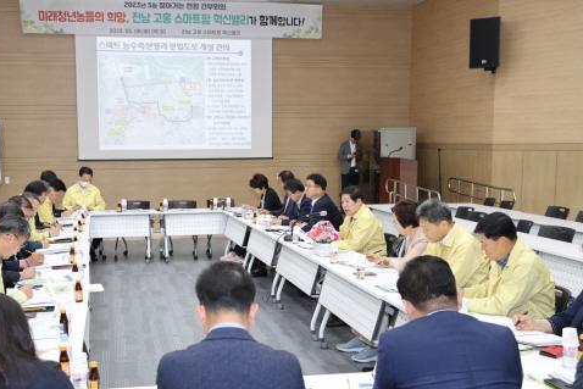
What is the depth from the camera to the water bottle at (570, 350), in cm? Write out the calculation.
Opposite edges: (570, 327), (570, 368)
Physical size across the line of sight ≈ 18.3 cm
Size in pixels = 368 - 327 = 41 px
Focal length ≈ 660 px
Distance = focal length * physical size / size in pixels = 660 * 18.3 / 41 = 294.6 cm
